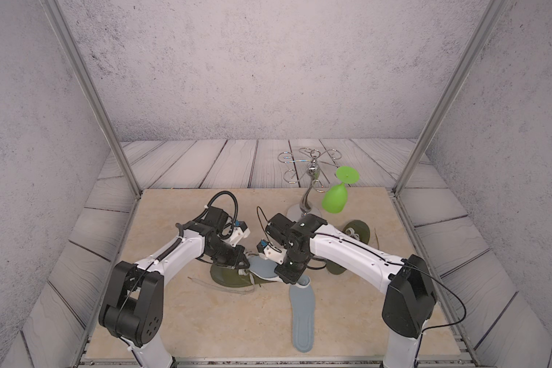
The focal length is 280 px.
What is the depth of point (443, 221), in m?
0.988
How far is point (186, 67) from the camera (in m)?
0.879
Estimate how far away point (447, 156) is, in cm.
96.3
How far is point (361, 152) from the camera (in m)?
1.132
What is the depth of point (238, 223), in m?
0.849
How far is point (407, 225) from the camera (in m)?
1.149
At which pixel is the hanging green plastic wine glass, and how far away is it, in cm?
(334, 199), 96.8 cm
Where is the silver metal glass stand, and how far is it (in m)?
(315, 160), 0.901 m
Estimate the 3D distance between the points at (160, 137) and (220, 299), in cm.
65.2
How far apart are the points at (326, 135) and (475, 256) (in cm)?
63.1
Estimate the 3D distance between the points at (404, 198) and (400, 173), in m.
0.120
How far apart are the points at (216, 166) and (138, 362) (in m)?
0.787
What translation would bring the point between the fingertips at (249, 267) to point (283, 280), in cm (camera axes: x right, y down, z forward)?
10.1, 2.8, -5.4
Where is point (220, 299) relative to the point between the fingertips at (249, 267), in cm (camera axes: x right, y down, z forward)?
-9.6, 11.4, 4.2
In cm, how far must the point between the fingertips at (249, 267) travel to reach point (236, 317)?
16.6
